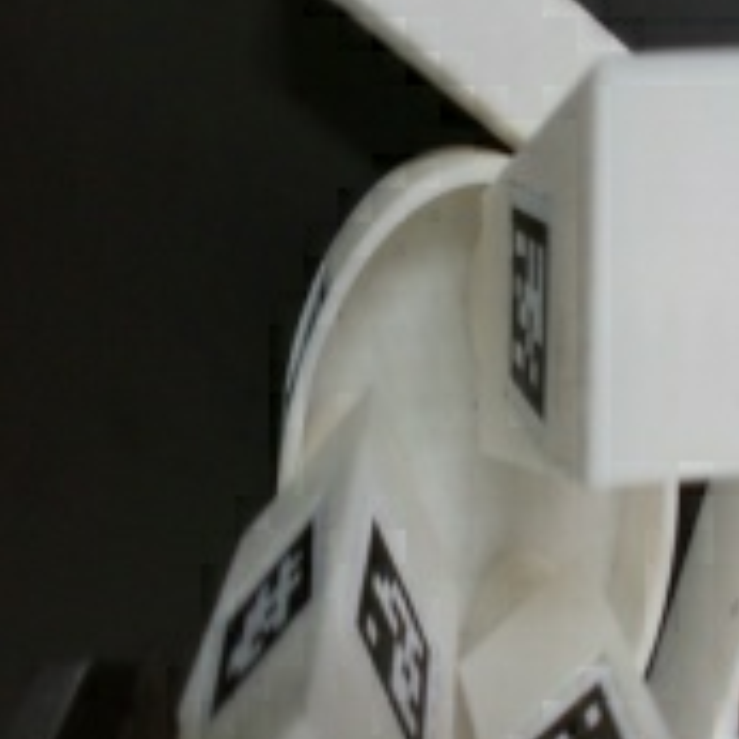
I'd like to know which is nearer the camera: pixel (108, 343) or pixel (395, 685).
pixel (395, 685)
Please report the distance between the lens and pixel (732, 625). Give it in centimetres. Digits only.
18.2
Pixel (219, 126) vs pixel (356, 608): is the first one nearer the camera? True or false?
false
